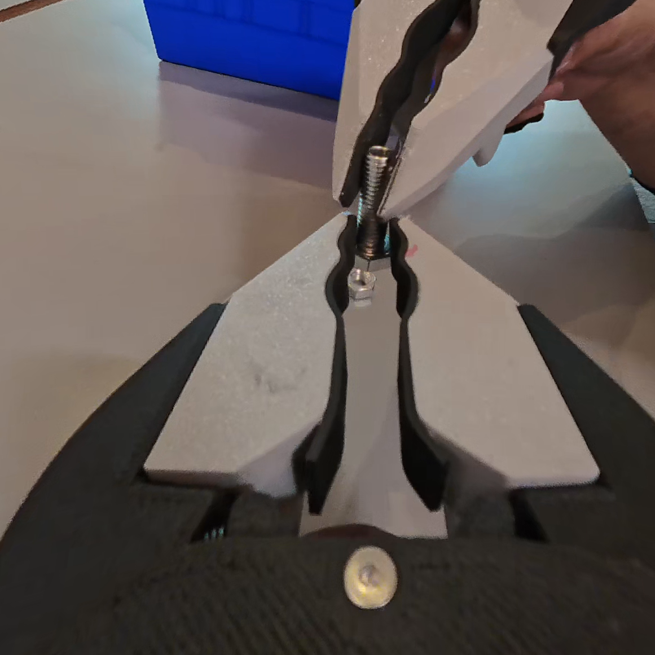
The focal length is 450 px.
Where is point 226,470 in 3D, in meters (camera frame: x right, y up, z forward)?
(-0.014, -0.019, 0.070)

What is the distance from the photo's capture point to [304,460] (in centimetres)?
7.4

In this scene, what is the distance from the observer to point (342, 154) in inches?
5.05

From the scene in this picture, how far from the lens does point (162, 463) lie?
0.236ft

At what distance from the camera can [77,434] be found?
0.252 feet

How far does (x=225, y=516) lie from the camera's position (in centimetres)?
6.8

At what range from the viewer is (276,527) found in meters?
0.063

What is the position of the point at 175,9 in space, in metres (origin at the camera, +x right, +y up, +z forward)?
(-0.122, 0.260, 0.350)

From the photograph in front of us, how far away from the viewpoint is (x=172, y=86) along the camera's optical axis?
0.368 meters

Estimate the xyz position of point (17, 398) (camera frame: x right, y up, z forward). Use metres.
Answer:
(-0.121, -0.025, 0.202)

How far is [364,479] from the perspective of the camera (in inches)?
7.57

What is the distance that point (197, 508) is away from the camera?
6.6cm
